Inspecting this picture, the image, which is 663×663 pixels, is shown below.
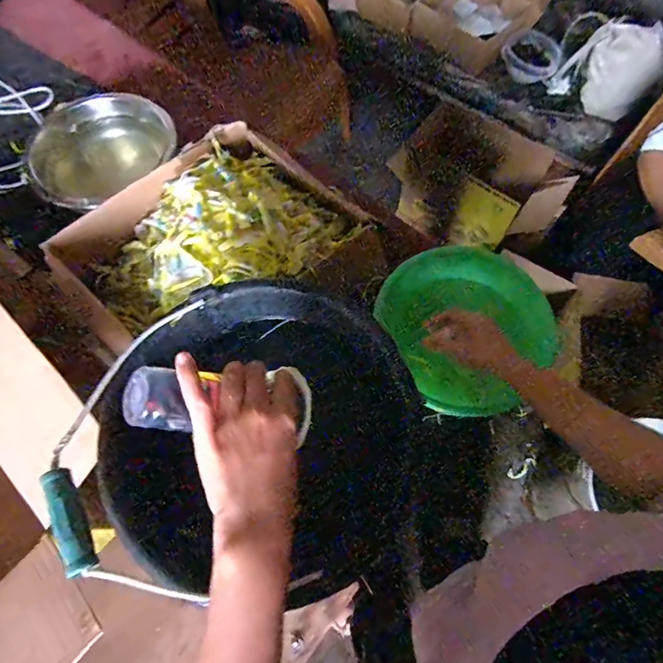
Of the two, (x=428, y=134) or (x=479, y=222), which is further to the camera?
(x=428, y=134)

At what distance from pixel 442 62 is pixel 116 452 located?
142.2 centimetres

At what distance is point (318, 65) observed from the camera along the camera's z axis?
148.8 cm

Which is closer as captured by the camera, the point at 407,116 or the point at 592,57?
the point at 592,57

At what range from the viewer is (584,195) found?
3.808 feet

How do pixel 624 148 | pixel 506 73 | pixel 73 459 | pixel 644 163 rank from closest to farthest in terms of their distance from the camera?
pixel 73 459, pixel 644 163, pixel 624 148, pixel 506 73

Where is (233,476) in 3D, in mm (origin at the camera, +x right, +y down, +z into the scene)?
(-59, 90, 273)

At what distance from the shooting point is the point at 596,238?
3.926 ft

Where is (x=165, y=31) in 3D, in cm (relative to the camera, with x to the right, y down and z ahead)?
(-49.2, -89.9, 138.8)

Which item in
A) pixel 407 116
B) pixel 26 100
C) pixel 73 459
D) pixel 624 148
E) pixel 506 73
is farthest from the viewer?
pixel 407 116

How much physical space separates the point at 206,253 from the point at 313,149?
1189 millimetres

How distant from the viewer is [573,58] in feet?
3.959

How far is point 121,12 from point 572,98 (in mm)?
1328

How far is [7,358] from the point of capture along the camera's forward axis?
46.6 centimetres

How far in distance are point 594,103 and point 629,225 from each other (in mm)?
392

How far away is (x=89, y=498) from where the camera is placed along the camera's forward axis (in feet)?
1.120

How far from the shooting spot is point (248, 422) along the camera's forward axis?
0.953 ft

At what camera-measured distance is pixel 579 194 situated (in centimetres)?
117.5

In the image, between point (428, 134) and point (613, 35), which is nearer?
point (613, 35)

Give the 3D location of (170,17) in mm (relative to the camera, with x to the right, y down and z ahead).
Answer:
(-471, -935, 1379)

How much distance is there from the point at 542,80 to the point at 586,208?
0.413 meters

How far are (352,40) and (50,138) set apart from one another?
106.6 cm

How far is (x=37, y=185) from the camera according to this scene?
2.302 feet
